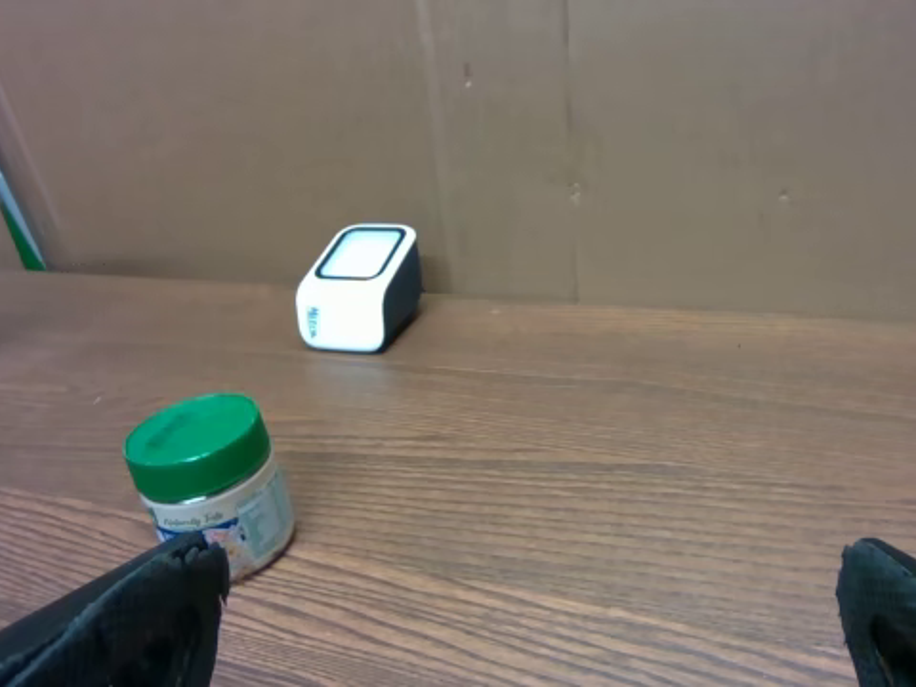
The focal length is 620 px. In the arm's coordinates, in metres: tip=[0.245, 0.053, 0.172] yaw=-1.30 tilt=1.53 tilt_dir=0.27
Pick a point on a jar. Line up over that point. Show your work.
Jar: at (199, 458)
Where the gripper would land: below the picture
Error right in the picture ≈ -0.174 m
Error up in the picture ≈ 0.169 m
Picture right, in the arm's axes = (cos(yaw), sin(yaw)) = (cos(-1.30), sin(-1.30)) = (0.267, -0.964)
Picture up, in the arm's axes = (-sin(yaw), cos(yaw)) = (0.964, 0.267)
Move = error right * picture right + error up * picture up = -0.174 * (0.267, -0.964) + 0.169 * (0.964, 0.267) = (0.116, 0.213) m
Goal = tip + move = (0.245, 0.053) + (0.116, 0.213) = (0.361, 0.266) m
Distance to move = sqrt(0.116^2 + 0.213^2) = 0.243 m
Lined up already (within 0.02 m)? 0.243 >= 0.02, so no
